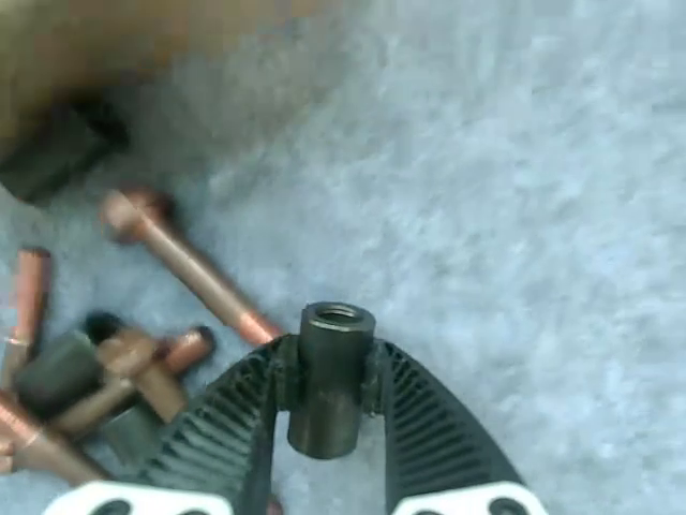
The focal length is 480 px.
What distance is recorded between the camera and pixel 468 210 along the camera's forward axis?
0.416 feet

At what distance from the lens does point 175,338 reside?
15.1 centimetres

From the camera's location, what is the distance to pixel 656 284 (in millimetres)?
119

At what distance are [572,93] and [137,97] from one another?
12.0 cm

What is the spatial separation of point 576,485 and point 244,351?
100mm

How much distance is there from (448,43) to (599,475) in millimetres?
119

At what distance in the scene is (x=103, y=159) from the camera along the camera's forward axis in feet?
0.486

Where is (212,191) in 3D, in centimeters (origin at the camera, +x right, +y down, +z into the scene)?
(-4.2, -2.0, 14.3)

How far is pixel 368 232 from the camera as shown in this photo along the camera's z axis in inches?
5.27

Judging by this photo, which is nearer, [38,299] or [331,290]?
[331,290]

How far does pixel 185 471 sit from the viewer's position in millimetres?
80

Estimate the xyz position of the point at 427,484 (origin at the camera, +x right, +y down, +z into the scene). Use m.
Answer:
(0.012, 0.037, 0.080)

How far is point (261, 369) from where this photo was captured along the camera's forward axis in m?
0.110

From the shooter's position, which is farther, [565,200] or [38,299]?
[38,299]

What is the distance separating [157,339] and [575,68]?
0.464ft

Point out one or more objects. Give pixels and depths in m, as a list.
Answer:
- dark sleeve (329, 387): 0.116 m

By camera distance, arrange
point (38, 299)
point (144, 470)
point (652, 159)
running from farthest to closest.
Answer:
1. point (38, 299)
2. point (652, 159)
3. point (144, 470)

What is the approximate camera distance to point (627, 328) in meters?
0.122
